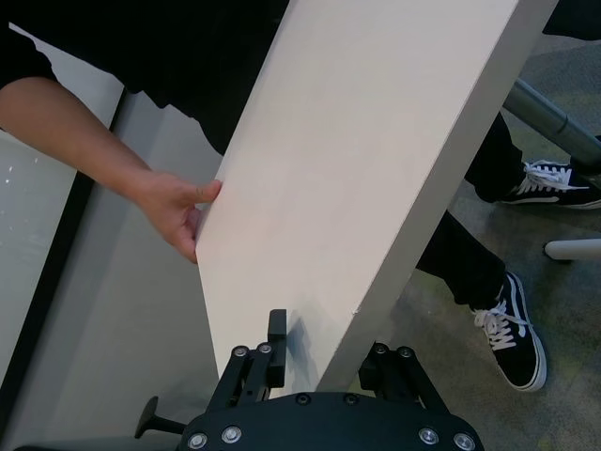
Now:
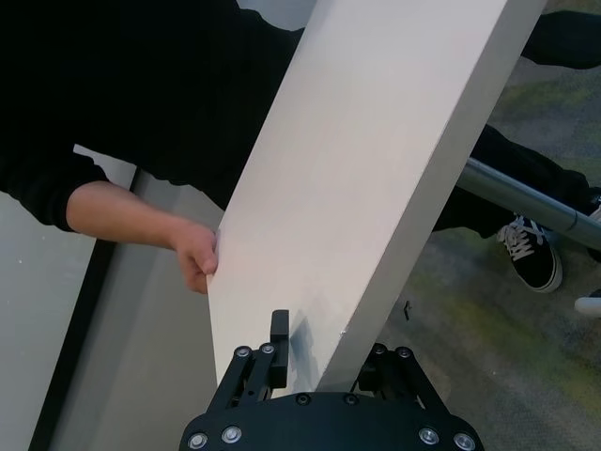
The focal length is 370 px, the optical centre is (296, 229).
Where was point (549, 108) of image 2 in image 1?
hidden
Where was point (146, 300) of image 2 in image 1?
[117, 251]
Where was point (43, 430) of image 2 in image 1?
[14, 375]
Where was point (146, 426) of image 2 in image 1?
[115, 373]
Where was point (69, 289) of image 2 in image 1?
[42, 238]
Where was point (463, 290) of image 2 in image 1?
hidden
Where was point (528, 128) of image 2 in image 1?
hidden
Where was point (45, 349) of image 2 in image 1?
[17, 295]
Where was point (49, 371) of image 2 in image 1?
[20, 317]
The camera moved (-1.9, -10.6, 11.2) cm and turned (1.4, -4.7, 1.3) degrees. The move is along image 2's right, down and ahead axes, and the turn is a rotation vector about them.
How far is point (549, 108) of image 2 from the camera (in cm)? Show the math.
Same point in image 1: hidden, so can't triangulate
Depth by eye ≈ 104.1 cm
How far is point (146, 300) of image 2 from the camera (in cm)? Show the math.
Same point in image 1: (117, 251)
Lens distortion: small
With the camera's turn undone = (117, 251) rotated by (-1.4, 4.7, -1.3) degrees = (153, 263)
Shift in y = 263 - 300 = -37 px
Pixels from centre = 263 - 229 = 34 px
Depth = (focal length × move down - pixels from centre × move ahead) / shift = (370 × (-10.6) - 34 × 11.2) / (-37) = (-3922 - 380.8) / (-37) = -4302.8 / (-37) = 116.3 cm
